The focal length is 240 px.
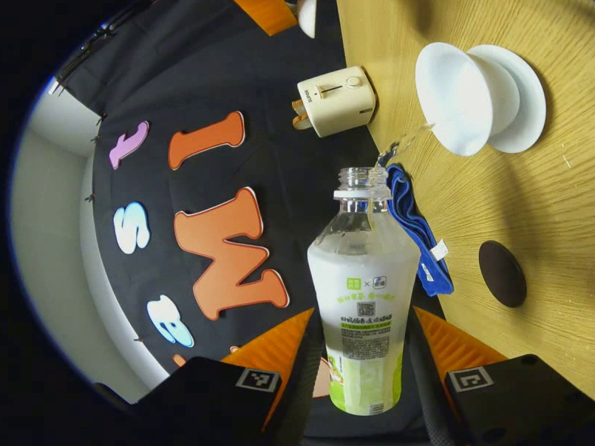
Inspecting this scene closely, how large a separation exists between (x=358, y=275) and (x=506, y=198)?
0.15 metres

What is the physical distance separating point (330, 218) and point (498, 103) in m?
0.53

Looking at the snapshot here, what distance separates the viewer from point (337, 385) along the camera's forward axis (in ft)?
0.39

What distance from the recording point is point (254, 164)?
0.66 meters

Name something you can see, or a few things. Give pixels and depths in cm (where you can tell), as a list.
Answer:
- dark round coaster [502,273]: 17.0 cm
- white teacup [458,98]
- clear water bottle [364,290]

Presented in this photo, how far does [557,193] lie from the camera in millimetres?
75

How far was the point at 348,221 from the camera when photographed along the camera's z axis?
0.11 meters

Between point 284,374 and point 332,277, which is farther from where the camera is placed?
point 332,277

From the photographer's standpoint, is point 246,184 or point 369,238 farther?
point 246,184

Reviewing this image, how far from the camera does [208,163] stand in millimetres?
691

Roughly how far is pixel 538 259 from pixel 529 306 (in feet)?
0.23

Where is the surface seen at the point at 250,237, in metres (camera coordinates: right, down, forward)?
(-0.128, 0.043, 0.621)

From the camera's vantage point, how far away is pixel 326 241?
109 millimetres

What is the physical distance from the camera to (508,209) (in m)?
0.14

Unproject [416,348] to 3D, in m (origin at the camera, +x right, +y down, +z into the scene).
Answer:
(0.050, 0.068, 0.085)

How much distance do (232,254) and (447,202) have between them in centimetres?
53.5

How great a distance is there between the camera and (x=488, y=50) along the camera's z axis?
63 mm

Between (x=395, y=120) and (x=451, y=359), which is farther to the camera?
(x=395, y=120)
